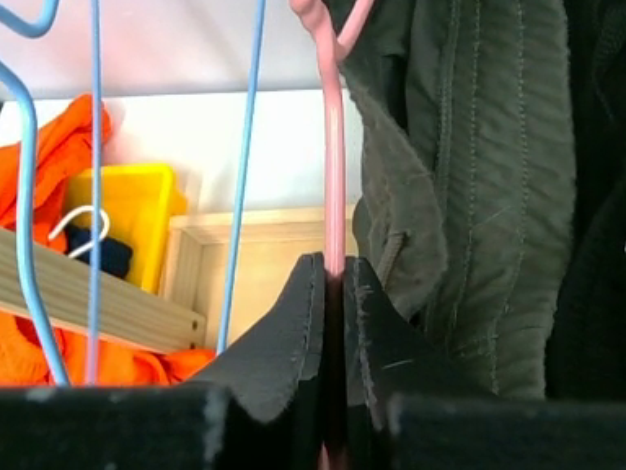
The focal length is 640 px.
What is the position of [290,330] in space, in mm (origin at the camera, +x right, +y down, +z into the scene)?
(-3, 14, 95)

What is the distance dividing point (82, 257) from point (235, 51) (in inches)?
11.21

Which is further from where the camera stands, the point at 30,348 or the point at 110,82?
the point at 110,82

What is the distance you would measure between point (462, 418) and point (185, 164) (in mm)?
775

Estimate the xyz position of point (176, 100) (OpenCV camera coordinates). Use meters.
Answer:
(-0.177, -0.177, 0.817)

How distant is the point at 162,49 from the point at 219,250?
22.2 cm

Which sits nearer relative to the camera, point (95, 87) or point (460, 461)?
point (460, 461)

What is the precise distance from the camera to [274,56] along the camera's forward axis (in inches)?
25.44

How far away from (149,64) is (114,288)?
0.947 feet

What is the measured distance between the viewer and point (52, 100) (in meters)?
0.797

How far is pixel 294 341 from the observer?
0.091 metres

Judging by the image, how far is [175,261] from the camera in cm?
66.0

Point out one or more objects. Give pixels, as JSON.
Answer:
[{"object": "pink hanger", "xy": [333, 160]}, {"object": "olive-grey shorts", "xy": [476, 160]}]

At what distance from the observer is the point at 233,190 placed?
2.462 ft

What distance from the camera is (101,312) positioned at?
0.501 meters

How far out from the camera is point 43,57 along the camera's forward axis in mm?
709

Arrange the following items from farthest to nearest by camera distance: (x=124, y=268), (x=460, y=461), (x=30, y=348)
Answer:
1. (x=124, y=268)
2. (x=30, y=348)
3. (x=460, y=461)

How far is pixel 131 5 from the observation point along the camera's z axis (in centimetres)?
60.7
